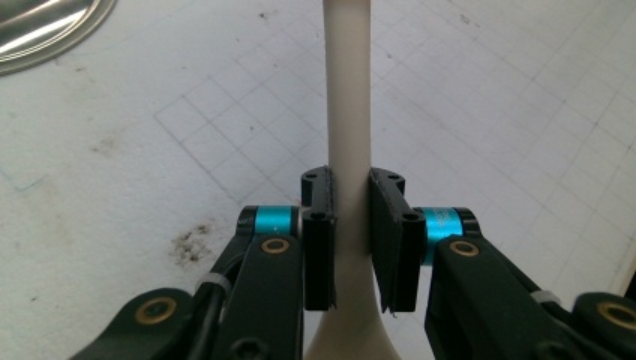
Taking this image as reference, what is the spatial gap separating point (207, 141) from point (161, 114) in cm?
3.2

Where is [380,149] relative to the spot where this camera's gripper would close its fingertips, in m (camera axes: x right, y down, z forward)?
(0.026, -0.025, 0.073)

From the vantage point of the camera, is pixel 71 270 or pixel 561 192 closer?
pixel 71 270

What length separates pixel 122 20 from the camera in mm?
204

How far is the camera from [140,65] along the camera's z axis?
192 millimetres

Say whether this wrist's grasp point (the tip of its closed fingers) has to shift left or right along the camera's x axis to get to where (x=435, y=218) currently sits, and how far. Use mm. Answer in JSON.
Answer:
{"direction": "right", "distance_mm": 18}

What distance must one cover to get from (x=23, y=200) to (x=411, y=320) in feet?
0.630

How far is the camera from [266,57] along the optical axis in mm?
204

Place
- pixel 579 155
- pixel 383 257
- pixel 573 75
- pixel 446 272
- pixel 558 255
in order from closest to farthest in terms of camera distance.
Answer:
pixel 446 272 → pixel 383 257 → pixel 558 255 → pixel 579 155 → pixel 573 75

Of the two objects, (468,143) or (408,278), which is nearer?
(408,278)

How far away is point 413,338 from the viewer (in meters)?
0.148

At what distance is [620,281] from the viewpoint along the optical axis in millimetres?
170

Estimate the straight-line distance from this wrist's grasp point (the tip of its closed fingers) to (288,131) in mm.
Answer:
84

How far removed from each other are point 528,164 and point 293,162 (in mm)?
140

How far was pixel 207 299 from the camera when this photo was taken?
0.059m

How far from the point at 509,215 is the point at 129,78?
228mm

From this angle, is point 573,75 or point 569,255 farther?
point 573,75

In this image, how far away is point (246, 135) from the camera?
0.181 m

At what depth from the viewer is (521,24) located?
242 millimetres

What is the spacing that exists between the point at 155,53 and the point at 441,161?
183 millimetres

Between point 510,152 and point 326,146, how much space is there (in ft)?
0.367

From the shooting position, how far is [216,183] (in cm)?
16.8

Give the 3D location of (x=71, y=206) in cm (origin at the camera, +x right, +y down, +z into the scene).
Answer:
(-11.9, 1.3, 15.6)

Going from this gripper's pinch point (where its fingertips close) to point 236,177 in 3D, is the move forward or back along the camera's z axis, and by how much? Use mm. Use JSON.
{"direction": "forward", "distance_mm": 57}

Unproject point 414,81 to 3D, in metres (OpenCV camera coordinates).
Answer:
(0.062, -0.063, 0.209)

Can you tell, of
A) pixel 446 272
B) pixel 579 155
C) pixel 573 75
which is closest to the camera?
pixel 446 272

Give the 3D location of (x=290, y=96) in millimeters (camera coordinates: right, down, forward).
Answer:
(-17, -50, 194)
